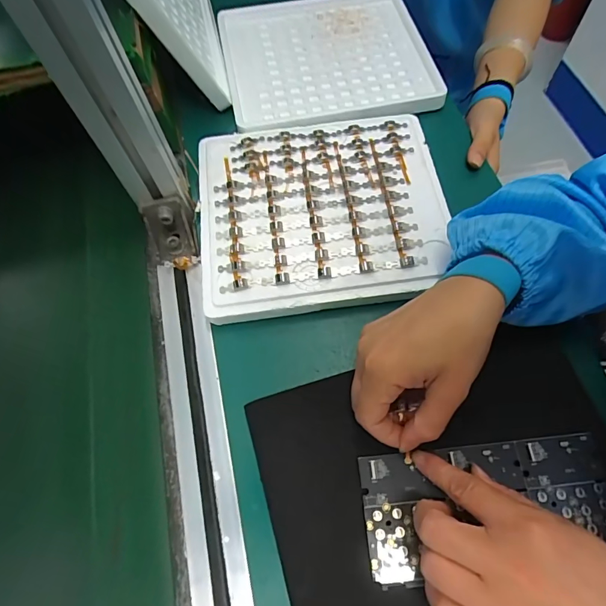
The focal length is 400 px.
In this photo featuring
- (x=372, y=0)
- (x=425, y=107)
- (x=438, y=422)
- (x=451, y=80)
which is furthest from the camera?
(x=451, y=80)

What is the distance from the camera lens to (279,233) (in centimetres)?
35.6

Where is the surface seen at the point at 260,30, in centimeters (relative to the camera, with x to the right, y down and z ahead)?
(-4.9, -32.4, 51.0)

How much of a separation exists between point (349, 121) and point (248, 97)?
116 millimetres

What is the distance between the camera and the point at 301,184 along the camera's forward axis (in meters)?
0.379

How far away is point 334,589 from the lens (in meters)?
0.243

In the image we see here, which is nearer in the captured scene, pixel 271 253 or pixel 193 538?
pixel 193 538

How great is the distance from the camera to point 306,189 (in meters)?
0.371

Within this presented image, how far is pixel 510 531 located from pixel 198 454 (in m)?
0.212

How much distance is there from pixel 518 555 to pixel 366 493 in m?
0.099

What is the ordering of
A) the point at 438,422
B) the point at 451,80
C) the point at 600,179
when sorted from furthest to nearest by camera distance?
1. the point at 451,80
2. the point at 600,179
3. the point at 438,422

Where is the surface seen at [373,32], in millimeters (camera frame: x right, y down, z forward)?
(86, -322, 501)

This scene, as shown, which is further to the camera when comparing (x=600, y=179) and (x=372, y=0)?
(x=372, y=0)

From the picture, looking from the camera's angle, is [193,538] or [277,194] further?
[277,194]

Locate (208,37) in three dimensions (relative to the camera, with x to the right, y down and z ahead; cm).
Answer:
(-10.8, -30.7, 49.8)

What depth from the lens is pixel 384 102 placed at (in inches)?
17.08

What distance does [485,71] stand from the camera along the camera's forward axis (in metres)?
0.476

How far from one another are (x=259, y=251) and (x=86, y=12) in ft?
0.588

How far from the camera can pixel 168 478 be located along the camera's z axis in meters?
0.296

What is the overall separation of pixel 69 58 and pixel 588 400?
419mm

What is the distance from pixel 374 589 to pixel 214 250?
280mm

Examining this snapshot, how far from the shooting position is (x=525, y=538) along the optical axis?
7.54 inches

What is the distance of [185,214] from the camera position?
37.2 centimetres
